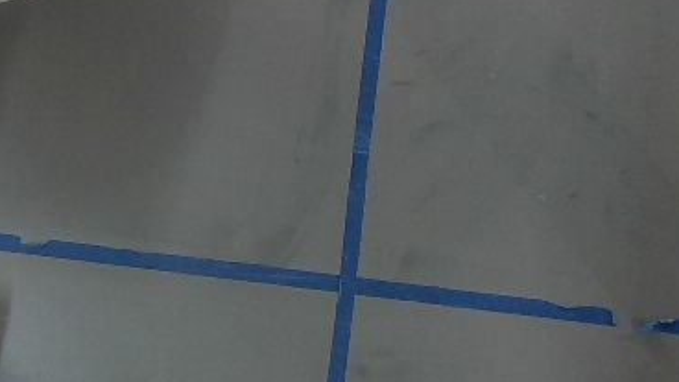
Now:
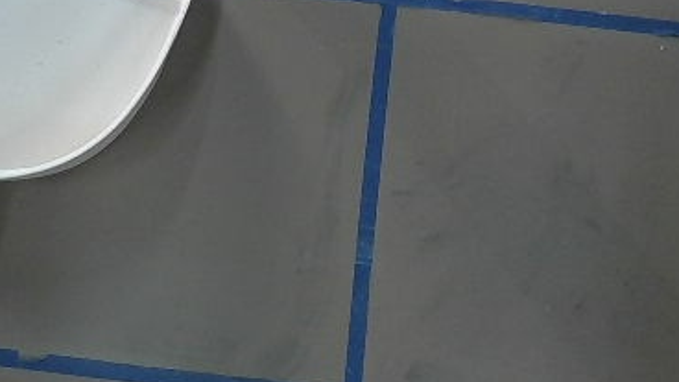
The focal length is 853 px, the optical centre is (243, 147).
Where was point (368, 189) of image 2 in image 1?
[367, 79]
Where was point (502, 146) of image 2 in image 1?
[503, 37]
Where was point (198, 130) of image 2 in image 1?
[197, 18]
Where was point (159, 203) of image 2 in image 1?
[158, 92]
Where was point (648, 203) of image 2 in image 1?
[647, 95]
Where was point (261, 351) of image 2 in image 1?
[258, 237]
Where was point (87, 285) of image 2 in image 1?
[87, 172]
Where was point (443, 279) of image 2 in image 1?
[440, 168]
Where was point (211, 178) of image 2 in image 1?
[210, 67]
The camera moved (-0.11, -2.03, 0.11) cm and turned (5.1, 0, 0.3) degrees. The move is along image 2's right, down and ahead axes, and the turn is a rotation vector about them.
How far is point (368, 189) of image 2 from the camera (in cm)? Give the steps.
Match in image 1: (367, 79)
Lens distortion: small
Corrected for the turn = (367, 79) rotated by (-5.1, 0, -0.3) degrees = (366, 154)
Parallax in y = 154 - 189 = -35 px
Pixels from centre = 154 - 147 = 7 px
Depth = (focal length × move down - pixels from centre × move ahead) / parallax = (853 × (-2.03) - 7 × 0.11) / (-35) = (-1731.59 - 0.77) / (-35) = -1732.36 / (-35) = 49.5 cm
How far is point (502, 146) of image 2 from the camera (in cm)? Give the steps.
Match in image 1: (503, 37)
Lens distortion: small
Corrected for the turn = (503, 37) rotated by (-5.1, 0, -0.3) degrees = (501, 112)
Parallax in y = 112 - 146 = -34 px
Pixels from centre = 112 - 147 = -35 px
Depth = (focal length × move down - pixels from centre × move ahead) / parallax = (853 × (-2.03) - (-35) × 0.11) / (-34) = (-1731.59 - (-3.85)) / (-34) = -1727.74 / (-34) = 50.8 cm
